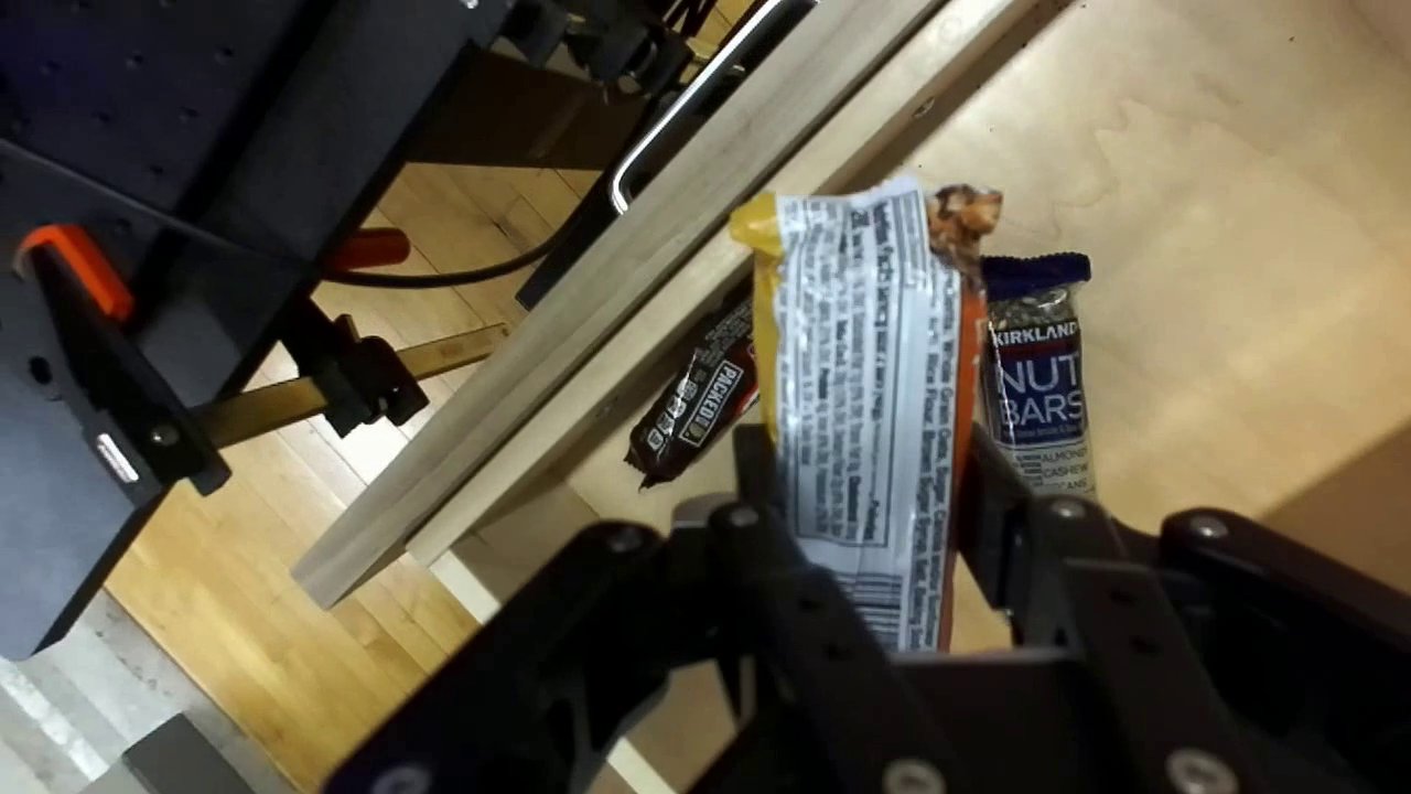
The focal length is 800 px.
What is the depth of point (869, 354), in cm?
14.2
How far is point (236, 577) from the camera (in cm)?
138.3
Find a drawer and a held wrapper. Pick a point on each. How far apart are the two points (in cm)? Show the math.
Drawer: at (1236, 222), depth ≈ 28.9 cm
Held wrapper: at (860, 385), depth ≈ 14.5 cm
Difference in the image plane ≈ 17.2 cm
Depth difference = 28.9 − 14.5 = 14.4 cm
Straight-line distance = √(difference in the image plane² + depth difference²) = √(17.2² + 14.4²) = 22.4 cm
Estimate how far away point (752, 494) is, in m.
0.137
